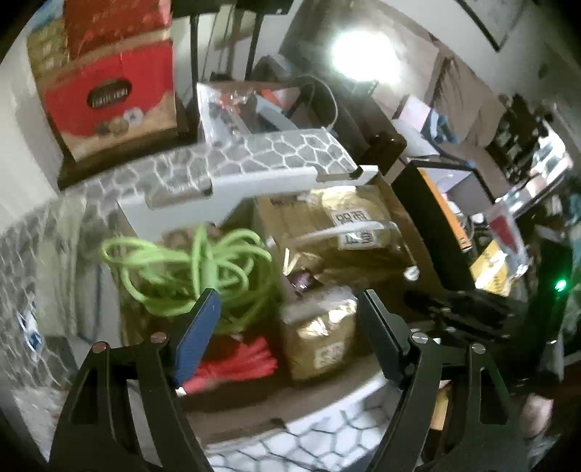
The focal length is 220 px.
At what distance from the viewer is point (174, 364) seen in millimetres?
61

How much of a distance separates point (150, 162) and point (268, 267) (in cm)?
19.9

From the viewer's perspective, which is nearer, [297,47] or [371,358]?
[371,358]

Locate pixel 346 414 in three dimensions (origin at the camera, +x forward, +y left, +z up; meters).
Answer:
(0.156, -0.055, -0.170)

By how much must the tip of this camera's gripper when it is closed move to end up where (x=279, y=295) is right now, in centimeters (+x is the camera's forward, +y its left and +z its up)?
(3.0, 0.6, -1.0)

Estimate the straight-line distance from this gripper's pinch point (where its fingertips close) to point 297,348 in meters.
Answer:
0.04

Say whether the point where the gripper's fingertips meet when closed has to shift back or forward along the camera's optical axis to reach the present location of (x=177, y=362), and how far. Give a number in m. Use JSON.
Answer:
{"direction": "back", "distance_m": 0.069}

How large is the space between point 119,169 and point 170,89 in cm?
33.3

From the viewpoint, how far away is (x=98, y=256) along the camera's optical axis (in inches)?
6.49

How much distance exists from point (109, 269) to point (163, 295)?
0.08 m

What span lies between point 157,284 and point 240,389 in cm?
10.6

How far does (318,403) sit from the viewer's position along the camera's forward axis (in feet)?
0.38

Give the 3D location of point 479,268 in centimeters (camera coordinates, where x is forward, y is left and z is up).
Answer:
(26.6, -31.6, -5.7)

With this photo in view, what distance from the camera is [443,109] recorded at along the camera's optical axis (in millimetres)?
882

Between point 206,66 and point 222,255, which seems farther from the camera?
point 206,66

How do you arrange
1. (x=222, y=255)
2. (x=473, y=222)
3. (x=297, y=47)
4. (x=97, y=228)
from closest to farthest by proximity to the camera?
(x=222, y=255), (x=97, y=228), (x=473, y=222), (x=297, y=47)

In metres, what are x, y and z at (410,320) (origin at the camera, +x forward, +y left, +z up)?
(0.197, -0.128, -0.090)

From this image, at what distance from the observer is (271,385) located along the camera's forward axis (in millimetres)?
156

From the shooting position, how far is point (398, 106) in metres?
0.74

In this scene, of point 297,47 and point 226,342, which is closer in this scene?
point 226,342

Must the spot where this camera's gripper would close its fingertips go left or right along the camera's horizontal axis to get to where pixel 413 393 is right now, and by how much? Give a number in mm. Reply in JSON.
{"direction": "right", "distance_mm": 36}

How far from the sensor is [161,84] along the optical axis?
37.1 centimetres

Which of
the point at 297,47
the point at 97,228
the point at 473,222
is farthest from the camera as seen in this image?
the point at 297,47

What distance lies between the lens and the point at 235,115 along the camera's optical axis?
53.8 cm

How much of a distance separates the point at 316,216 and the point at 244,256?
0.06m

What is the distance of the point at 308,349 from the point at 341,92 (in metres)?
0.60

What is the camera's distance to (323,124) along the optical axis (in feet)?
1.91
